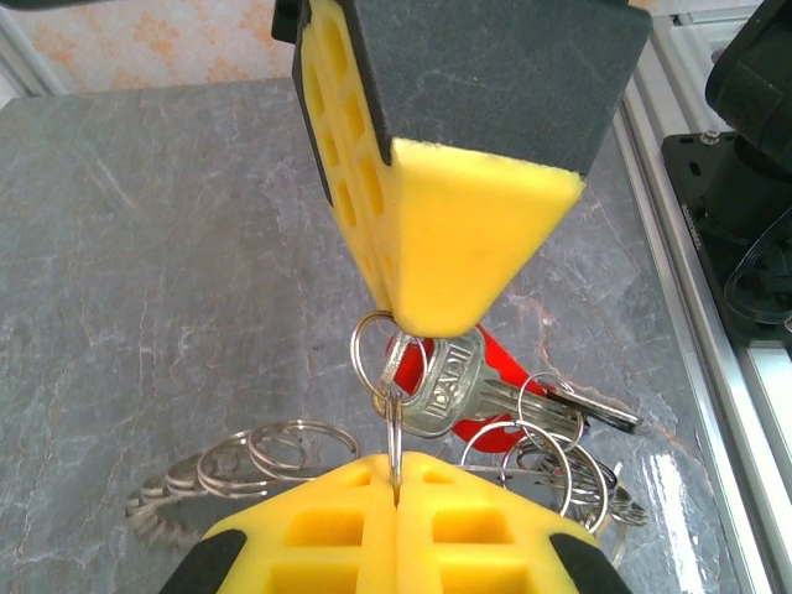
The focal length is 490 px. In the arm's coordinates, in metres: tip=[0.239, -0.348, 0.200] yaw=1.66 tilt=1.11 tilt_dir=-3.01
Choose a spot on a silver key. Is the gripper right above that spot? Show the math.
Silver key: pixel (460, 389)
Going straight down, the gripper lands: below the picture
Gap right in the picture ≈ 0.014 m
Gap up in the picture ≈ 0.019 m
Picture right, in the arm's axes = (cos(yaw), sin(yaw)) = (cos(1.66), sin(1.66)) = (-0.089, 0.996)
Picture up, in the arm's axes = (-sin(yaw), cos(yaw)) = (-0.996, -0.089)
Move = gap right × picture right + gap up × picture up = 0.014 × (-0.089, 0.996) + 0.019 × (-0.996, -0.089) = (-0.020, 0.012) m
Target = tip + move = (0.239, -0.348) + (-0.020, 0.012) = (0.219, -0.336) m
Length of the move = √((-0.020)² + 0.012²) = 0.023 m
Lined up (within 0.02 m)? 0.023 ≥ 0.02, so no
